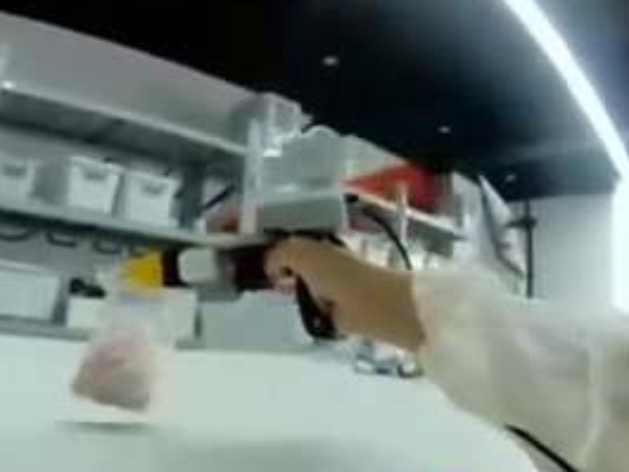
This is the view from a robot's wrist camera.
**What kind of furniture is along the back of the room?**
Storage shelves

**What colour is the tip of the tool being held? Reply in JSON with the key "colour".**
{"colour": "yellow"}

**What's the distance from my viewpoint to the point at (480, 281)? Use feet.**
1.1

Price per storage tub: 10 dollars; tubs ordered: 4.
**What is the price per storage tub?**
10 dollars

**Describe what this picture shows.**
A hand in a pale sleeve holds a tool above a white surface, near a pinkish item, with shelves of containers in the background.

